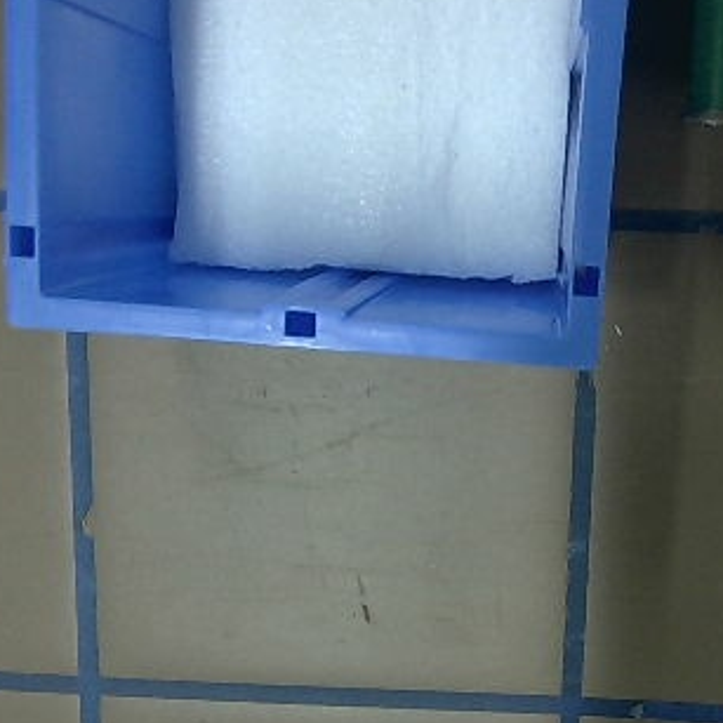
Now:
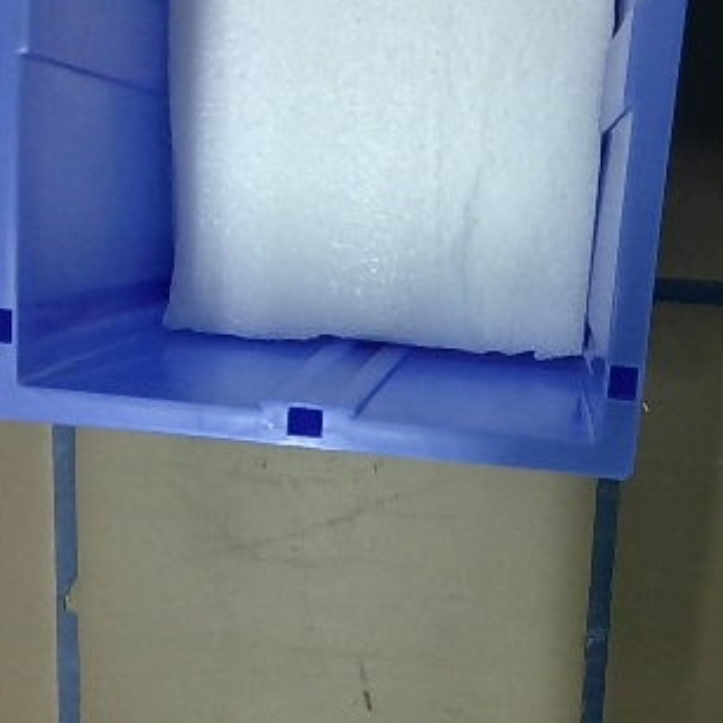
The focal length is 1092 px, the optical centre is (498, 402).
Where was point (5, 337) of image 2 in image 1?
[29, 253]
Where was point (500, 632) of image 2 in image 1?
[488, 546]
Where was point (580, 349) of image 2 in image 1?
[555, 273]
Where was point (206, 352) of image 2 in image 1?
[209, 280]
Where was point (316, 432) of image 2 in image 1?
[311, 332]
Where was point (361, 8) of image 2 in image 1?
out of view
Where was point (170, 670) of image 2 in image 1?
[182, 588]
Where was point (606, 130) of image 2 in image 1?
[573, 66]
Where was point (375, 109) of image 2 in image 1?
[360, 52]
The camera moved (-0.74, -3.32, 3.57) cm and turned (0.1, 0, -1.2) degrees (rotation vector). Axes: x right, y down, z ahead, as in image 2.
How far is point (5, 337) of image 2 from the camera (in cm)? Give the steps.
Match in image 1: (29, 253)
Lens distortion: small
Without the rotation = (29, 253) rotated by (-0.1, 0, 1.2) degrees = (32, 245)
Parallax in y = 245 - 337 = -92 px
Pixels from centre = 245 - 402 = -157 px
Depth = (focal length * move down - pixels from centre * move ahead) / parallax = (1092 * (-3.32) - (-157) * 3.57) / (-92) = (-3625.44 - (-560.49)) / (-92) = -3064.95 / (-92) = 33.3 cm
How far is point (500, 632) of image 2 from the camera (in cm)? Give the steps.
Match in image 1: (488, 546)
Lens distortion: small
Without the rotation = (488, 546) rotated by (-0.1, 0, 1.2) degrees = (485, 548)
Parallax in y = 548 - 632 = -84 px
Pixels from centre = 548 - 402 = 146 px
Depth = (focal length * move down - pixels from centre * move ahead) / parallax = (1092 * (-3.32) - 146 * 3.57) / (-84) = (-3625.44 - 521.22) / (-84) = -4146.66 / (-84) = 49.4 cm
